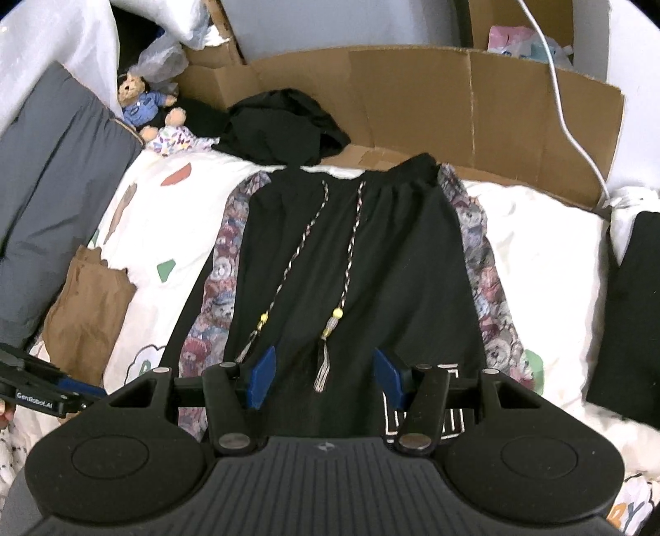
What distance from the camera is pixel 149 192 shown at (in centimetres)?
59.3

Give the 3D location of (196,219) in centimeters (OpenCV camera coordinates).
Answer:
(-24.9, -11.6, 54.0)

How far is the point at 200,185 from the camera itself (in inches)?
22.71

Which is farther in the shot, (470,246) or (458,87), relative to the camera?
(458,87)

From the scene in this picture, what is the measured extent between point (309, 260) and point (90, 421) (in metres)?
0.33

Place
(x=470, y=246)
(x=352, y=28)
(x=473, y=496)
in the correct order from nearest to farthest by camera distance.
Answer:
1. (x=473, y=496)
2. (x=470, y=246)
3. (x=352, y=28)

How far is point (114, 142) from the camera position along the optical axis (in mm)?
579

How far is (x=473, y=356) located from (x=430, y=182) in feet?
0.79

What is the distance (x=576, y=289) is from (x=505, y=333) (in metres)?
0.12

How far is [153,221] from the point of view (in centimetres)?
56.0

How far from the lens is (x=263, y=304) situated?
367mm

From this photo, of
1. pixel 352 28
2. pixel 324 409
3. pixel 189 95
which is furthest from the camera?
pixel 189 95

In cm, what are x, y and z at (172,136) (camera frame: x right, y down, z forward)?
(-43.6, -40.3, 71.4)

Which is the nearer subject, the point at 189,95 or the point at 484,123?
the point at 484,123

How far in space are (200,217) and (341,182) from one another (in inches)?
11.01

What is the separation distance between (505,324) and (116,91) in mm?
1005

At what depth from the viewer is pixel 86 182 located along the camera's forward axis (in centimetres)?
55.0

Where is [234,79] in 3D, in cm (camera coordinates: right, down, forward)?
(-23.4, -50.4, 62.6)

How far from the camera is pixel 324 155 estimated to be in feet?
1.93

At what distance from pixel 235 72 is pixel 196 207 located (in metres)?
0.37

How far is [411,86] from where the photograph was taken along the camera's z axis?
1.361 ft

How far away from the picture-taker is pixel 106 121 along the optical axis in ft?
1.84

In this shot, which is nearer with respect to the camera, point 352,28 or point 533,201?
point 533,201
